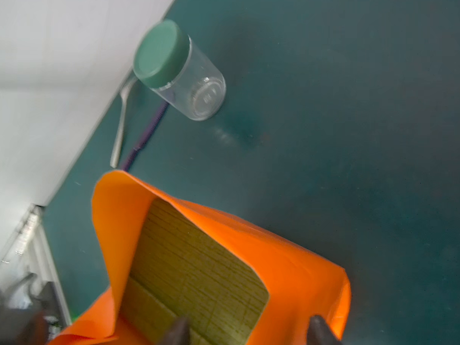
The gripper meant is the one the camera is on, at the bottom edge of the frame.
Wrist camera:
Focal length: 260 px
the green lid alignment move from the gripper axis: 10 centimeters left, 8 centimeters up.
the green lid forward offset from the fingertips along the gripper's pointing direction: 29 centimeters.
